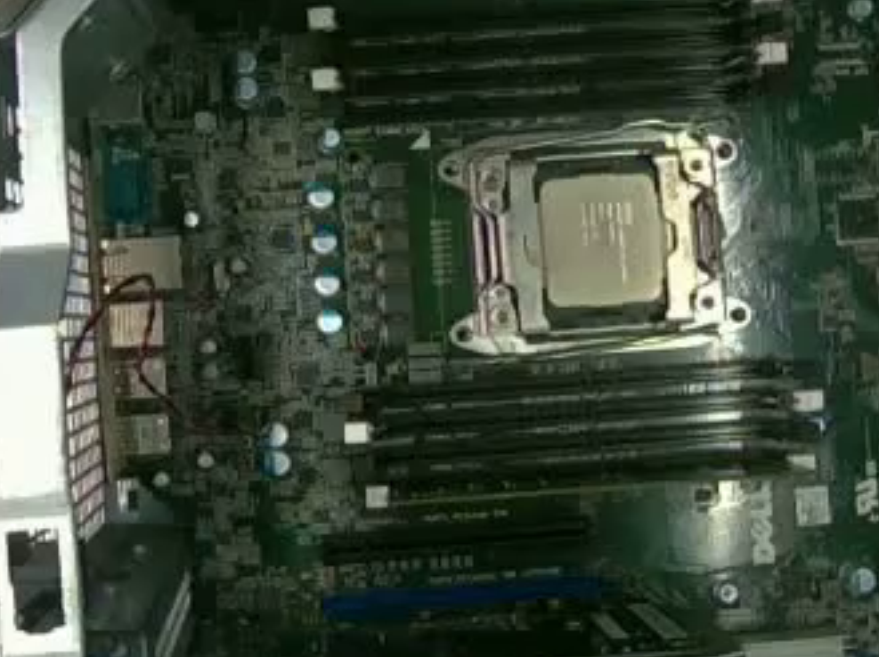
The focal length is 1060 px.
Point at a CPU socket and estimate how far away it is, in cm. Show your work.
Position in the image: (594, 225)
Endpoints: (475, 249), (720, 229)
Size in pixels = sqrt((720 - 475)**2 + (249 - 229)**2) = 246 px
Physical size ~ 8.3 cm
Depth = focal length * physical size / size in pixels = 1060 * 8.3 / 246 = 35.8 cm
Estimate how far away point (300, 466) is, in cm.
35.5
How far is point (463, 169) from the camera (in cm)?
35.9
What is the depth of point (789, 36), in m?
0.36
